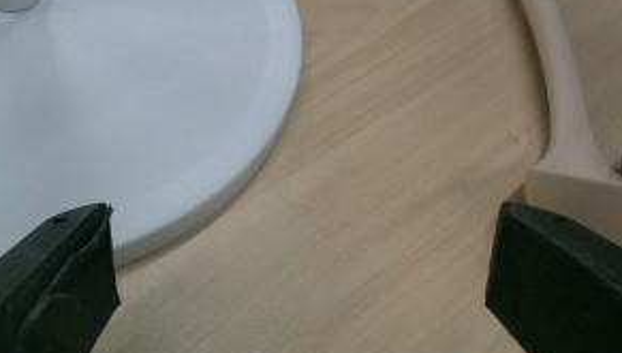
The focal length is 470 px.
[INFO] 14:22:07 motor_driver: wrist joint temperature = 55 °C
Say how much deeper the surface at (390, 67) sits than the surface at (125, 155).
~0.071 m
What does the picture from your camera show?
It shows a round white object and part of a beige, handled item on a light wooden surface, with two dark gripper fingers at the lower corners.
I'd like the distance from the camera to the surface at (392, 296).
~0.151 m
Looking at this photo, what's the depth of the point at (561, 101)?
~0.214 m
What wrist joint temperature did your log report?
The log reported a wrist joint temperature of 55 °C.
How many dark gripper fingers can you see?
I can see two dark gripper fingers.
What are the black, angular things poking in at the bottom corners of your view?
They look like the fingers of my gripper.
